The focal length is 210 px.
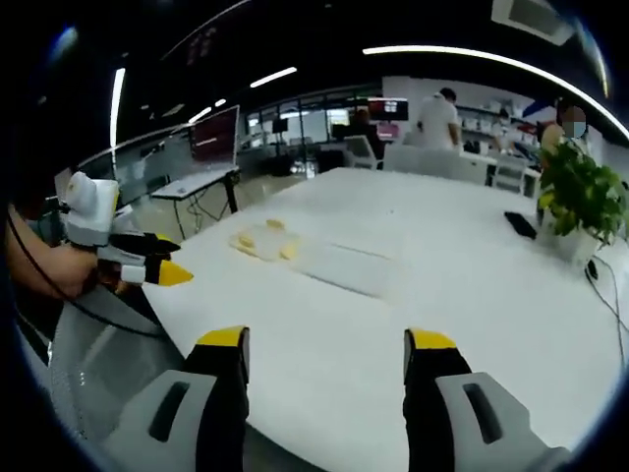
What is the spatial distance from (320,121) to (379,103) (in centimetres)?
220.6

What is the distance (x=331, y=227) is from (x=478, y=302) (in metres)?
0.376

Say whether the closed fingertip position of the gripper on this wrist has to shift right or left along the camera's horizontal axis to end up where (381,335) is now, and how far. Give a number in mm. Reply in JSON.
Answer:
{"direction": "right", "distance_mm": 65}

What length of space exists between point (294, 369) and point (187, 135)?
19.177ft

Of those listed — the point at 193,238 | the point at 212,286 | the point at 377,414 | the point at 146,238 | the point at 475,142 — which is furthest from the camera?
the point at 475,142

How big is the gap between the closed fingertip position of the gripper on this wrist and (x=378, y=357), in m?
0.134

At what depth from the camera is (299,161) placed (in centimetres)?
487.6

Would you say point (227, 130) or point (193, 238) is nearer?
point (193, 238)

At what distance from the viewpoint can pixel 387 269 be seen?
360 mm

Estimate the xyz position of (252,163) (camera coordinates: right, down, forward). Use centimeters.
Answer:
(-173.4, -184.6, 465.7)

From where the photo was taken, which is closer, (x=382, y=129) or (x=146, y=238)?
(x=146, y=238)

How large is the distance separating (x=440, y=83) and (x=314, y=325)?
6.176 meters

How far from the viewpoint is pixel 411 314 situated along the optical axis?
26.6cm

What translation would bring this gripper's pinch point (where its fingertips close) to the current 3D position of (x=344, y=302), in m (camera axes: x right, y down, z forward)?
(0.021, 0.040, 0.175)

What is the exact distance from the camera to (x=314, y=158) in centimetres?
476.2

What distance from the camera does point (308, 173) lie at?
473.7 centimetres

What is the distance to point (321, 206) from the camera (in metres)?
0.660

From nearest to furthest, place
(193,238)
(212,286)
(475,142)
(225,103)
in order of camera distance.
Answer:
(212,286) → (193,238) → (475,142) → (225,103)

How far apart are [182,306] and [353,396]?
320 millimetres

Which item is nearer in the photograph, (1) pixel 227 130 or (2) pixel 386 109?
(1) pixel 227 130

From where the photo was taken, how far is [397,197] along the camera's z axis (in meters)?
0.700

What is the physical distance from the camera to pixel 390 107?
9.017 ft

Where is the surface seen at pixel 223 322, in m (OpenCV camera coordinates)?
(-0.152, 0.127, 0.276)

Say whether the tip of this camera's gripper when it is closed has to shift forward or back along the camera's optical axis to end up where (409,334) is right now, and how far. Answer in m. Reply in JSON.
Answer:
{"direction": "back", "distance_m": 0.033}

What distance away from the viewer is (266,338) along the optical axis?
25.1 centimetres

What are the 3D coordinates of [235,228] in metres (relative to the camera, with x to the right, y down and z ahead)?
(-0.258, -0.031, 0.576)

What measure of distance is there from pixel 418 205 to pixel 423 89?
5.554 metres
